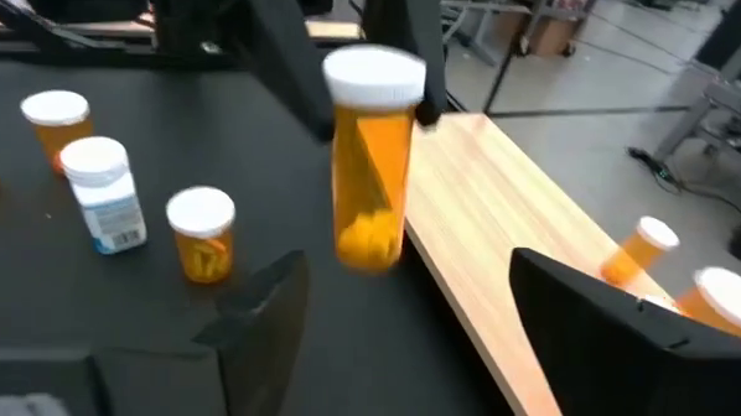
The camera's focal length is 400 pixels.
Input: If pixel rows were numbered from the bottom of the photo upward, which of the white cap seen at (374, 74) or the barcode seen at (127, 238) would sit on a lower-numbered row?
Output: the barcode
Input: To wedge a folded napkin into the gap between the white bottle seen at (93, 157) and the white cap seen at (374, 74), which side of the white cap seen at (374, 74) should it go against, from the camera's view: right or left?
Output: left
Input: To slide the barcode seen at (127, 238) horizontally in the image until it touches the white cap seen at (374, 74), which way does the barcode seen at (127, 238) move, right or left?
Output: right
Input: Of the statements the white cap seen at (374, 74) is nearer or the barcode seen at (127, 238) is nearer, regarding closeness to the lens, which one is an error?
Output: the barcode is nearer
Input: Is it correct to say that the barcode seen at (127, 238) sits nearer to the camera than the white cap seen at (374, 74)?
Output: no
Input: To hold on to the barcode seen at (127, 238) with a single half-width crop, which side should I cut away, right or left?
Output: right
